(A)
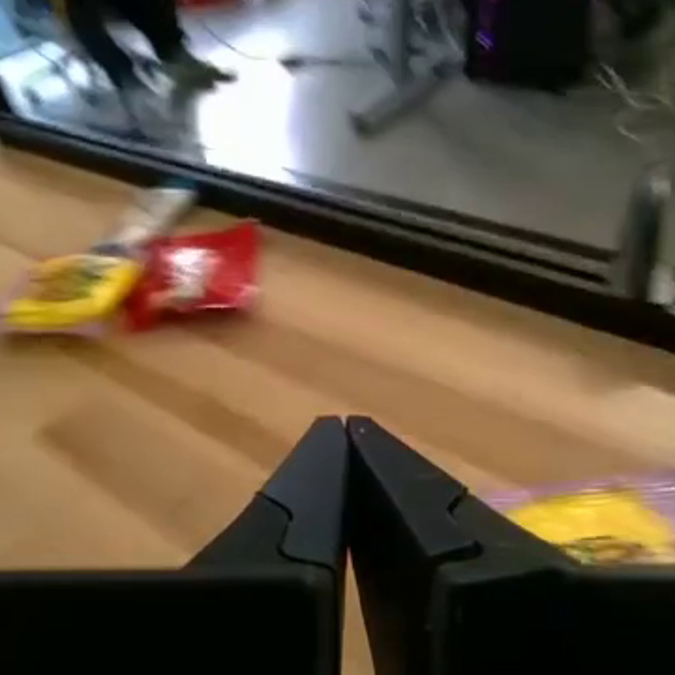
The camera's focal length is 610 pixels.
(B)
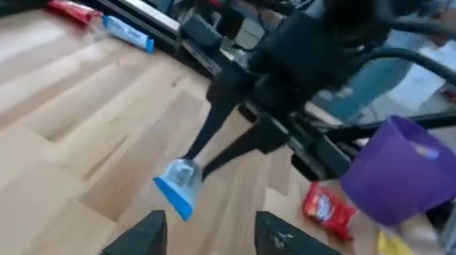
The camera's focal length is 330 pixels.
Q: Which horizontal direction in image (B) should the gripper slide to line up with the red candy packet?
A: Right.
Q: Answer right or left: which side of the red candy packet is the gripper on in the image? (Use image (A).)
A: Right.
